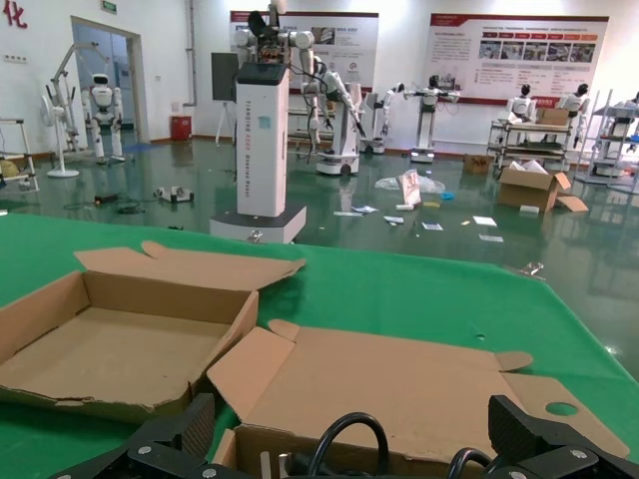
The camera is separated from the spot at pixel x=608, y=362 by forty-seven centimetres.
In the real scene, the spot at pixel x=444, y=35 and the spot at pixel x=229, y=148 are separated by four hundred two centimetres, point to point.
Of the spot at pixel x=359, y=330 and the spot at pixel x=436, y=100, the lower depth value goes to the spot at pixel x=359, y=330.
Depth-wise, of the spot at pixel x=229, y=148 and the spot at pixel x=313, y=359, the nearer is the spot at pixel x=313, y=359.
